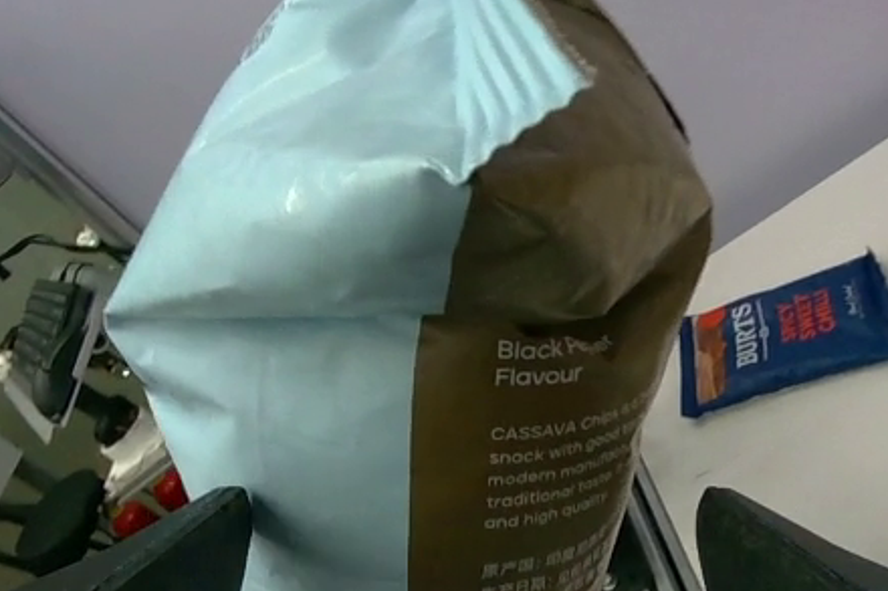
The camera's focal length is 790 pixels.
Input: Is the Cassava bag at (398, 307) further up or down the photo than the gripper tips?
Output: up
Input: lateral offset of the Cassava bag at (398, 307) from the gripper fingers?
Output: 9 mm to the left
